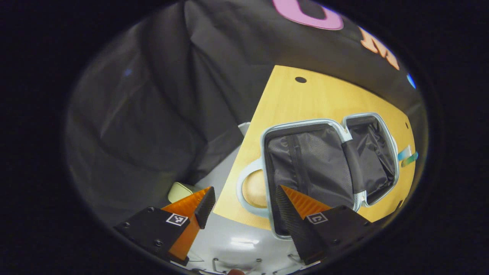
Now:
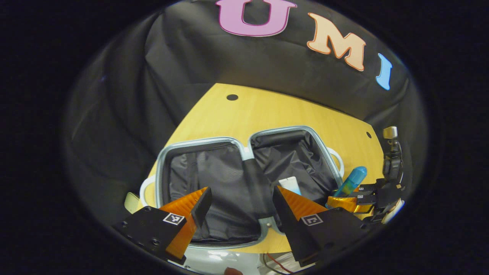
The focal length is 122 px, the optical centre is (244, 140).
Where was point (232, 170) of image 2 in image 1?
[334, 151]
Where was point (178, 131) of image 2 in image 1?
[259, 113]
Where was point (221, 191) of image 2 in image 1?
[325, 170]
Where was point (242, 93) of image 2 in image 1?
[307, 76]
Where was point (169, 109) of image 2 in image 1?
[223, 93]
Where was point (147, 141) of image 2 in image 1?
[201, 126]
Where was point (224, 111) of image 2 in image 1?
[299, 93]
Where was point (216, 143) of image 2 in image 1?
[315, 125]
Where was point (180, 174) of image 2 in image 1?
[283, 157]
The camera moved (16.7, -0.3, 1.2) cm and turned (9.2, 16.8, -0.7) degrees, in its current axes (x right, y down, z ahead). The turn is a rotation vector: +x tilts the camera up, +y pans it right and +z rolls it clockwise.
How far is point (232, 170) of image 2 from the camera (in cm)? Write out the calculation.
Same point in image 1: (334, 151)
Lens distortion: too large to triangulate
Depth ~ 27.0 cm
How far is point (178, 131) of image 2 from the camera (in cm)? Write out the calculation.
Same point in image 1: (259, 113)
Lens distortion: too large to triangulate
Depth ~ 38.8 cm
